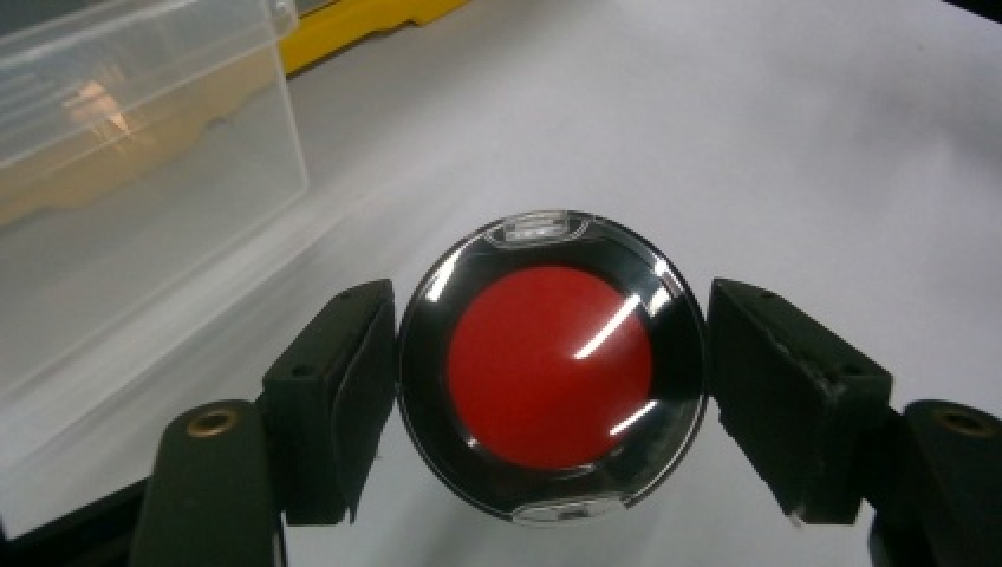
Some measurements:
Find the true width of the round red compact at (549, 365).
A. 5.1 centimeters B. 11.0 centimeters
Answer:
A
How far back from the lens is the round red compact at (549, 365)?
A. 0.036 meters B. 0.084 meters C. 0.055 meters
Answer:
B
